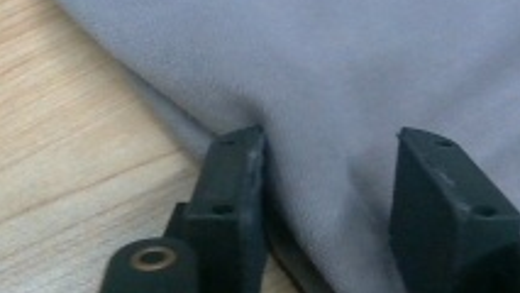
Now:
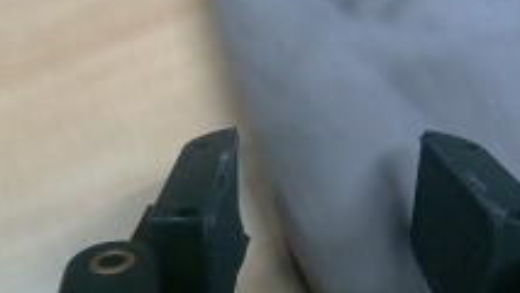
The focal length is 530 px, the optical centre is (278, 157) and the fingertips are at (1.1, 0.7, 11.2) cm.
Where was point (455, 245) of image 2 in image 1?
[429, 244]
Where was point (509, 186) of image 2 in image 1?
[477, 182]
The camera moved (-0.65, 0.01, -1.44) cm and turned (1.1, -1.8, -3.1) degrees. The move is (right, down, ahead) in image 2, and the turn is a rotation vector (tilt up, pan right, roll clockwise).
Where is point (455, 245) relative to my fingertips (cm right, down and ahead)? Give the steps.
In image 1: (429, 244)
Lens distortion: small
Corrected for the turn = (429, 244) rotated by (-1.1, 1.8, 3.1) degrees = (442, 264)
Shift in y = 264 - 245 = 19 px
Pixels from centre = 264 - 157 = 107 px
Depth = (focal length * move down - pixels from centre * move ahead) / shift = (530 * 0.01 - 107 * (-1.44)) / 19 = (5.3 - (-154.08)) / 19 = 159.38 / 19 = 8.4 cm
Right of the camera = (x - centre x) * depth / focal length = (455 - 278) * 8.4 / 530 = 2.8 cm
Down from the camera = (y - centre y) * depth / focal length = (245 - 157) * 8.4 / 530 = 1.4 cm
Offset = (right, down, depth) - fingertips = (2.8, 1.4, 8.4) - (1.1, 0.7, 11.2) = (1.7, 0.7, -2.8) cm
Between the fingers? maybe
